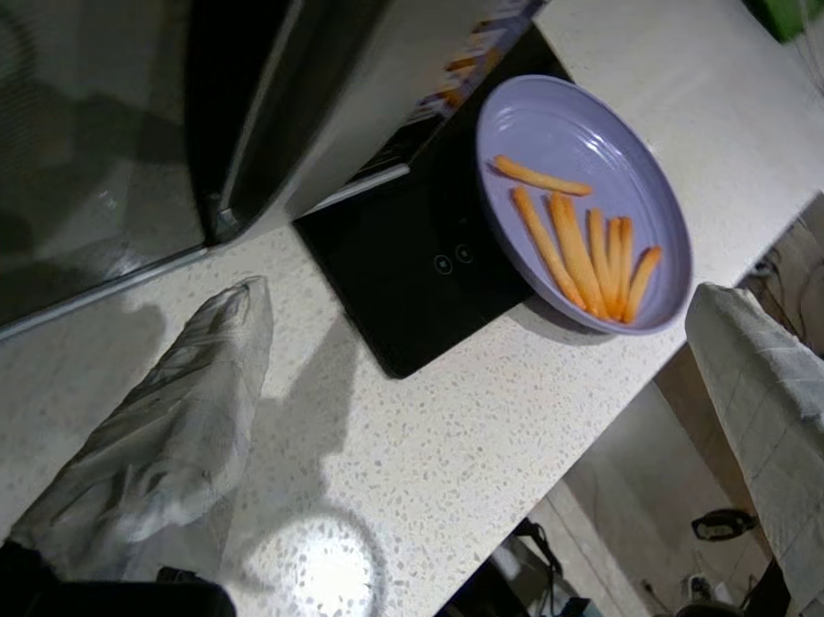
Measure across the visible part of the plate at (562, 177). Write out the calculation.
Actual size ≈ 19.1 cm
Edges: (504, 83), (657, 331)
Size in the image = √((657 - 504)² + (331 - 83)²) = 291 px
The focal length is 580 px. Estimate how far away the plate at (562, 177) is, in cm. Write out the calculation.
Depth = focal length · actual size / size in the image = 580 · 19.1 / 291 = 38.1 cm
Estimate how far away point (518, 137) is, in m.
0.393
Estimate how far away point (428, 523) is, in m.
0.276
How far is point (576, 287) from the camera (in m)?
0.366
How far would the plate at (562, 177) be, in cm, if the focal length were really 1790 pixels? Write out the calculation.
Depth = focal length · actual size / size in the image = 1790 · 19.1 / 291 = 117.5 cm
